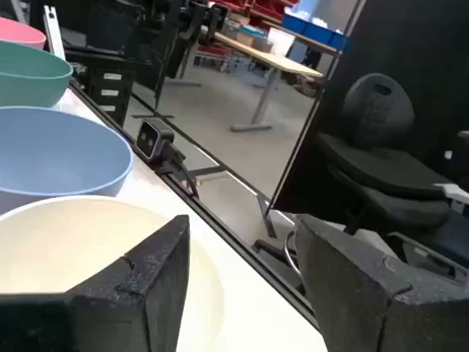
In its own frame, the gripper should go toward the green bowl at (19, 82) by 252 mm to the left and 22 mm up.
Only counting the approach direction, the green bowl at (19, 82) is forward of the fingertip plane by 321 mm.
